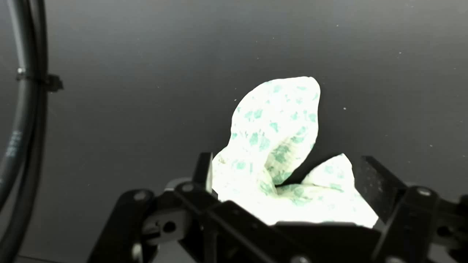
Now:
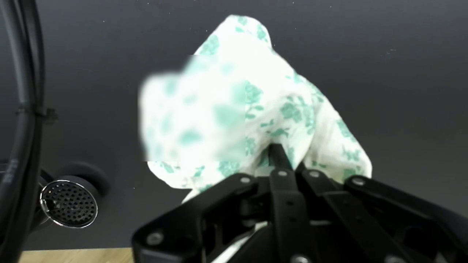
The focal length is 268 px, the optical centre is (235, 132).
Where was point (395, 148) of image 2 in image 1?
out of view
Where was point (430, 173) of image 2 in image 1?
out of view
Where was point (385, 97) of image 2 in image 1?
out of view
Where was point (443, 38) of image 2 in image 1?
out of view
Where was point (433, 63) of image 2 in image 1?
out of view
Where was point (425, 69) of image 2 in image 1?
out of view
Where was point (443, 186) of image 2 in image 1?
out of view
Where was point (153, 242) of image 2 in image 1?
on the gripper
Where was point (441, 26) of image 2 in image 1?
out of view
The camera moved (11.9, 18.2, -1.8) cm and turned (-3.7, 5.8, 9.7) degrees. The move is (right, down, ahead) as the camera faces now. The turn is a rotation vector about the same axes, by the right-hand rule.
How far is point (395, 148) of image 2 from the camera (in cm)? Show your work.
Same point in image 1: out of view, so can't triangulate
Depth by eye ≈ 42.4 cm
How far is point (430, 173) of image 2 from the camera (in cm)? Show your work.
Same point in image 1: out of view, so can't triangulate
Depth by eye ≈ 43.9 cm
